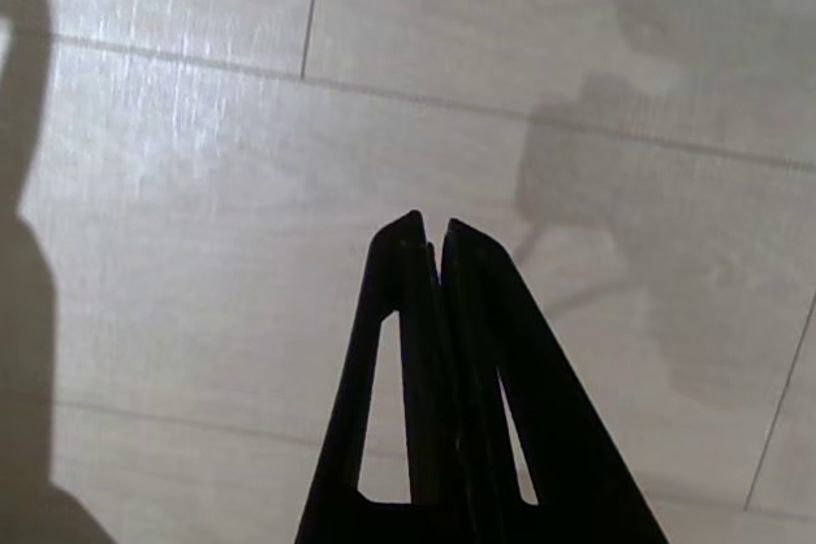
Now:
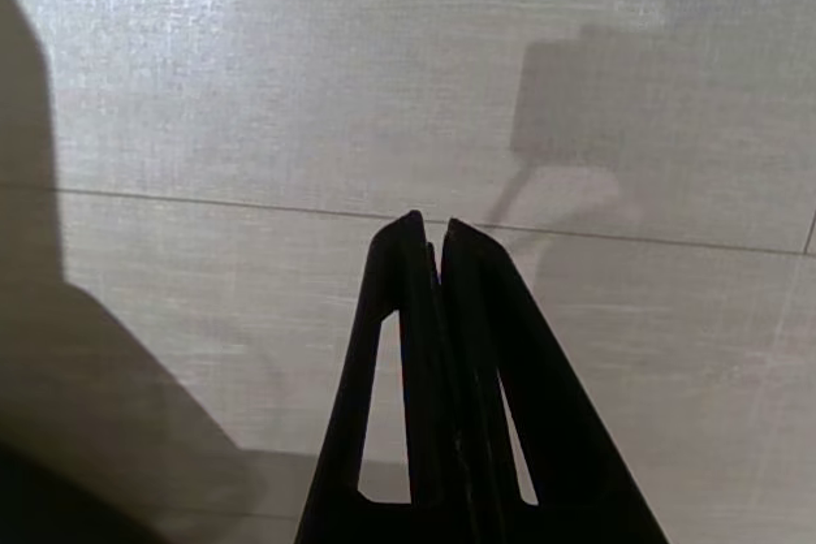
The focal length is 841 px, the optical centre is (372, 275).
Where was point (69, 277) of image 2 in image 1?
[56, 481]
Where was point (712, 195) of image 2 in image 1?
[661, 452]
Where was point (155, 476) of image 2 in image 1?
out of view
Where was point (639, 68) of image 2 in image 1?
[598, 337]
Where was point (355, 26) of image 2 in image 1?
[342, 282]
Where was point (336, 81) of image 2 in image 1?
[321, 327]
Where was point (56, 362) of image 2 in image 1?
out of view
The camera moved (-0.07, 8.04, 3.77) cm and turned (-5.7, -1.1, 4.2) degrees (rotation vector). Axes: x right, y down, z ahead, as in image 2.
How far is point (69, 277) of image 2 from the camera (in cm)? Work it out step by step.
Same point in image 1: (56, 481)
Lens distortion: small
Without the rotation = (56, 481) rotated by (5.7, 1.1, -4.2) degrees = (93, 414)
Parallax in y = 414 − 277 = 137 px
Pixels from centre = 414 − 275 = 139 px
Depth = (focal length × move down − pixels from centre × move ahead) ÷ parallax = (841 × 8.04 − 139 × 3.77) ÷ 137 = (6761.64 − 524.03) ÷ 137 = 6237.61 ÷ 137 = 45.5 cm
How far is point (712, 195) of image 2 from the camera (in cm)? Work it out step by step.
Same point in image 1: (661, 452)
Lens distortion: small
Without the rotation = (661, 452) rotated by (5.7, 1.1, -4.2) degrees = (684, 345)
Parallax in y = 345 − 195 = 150 px
Pixels from centre = 345 − 275 = 70 px
Depth = (focal length × move down − pixels from centre × move ahead) ÷ parallax = (841 × 8.04 − 70 × 3.77) ÷ 150 = (6761.64 − 263.9) ÷ 150 = 6497.74 ÷ 150 = 43.3 cm
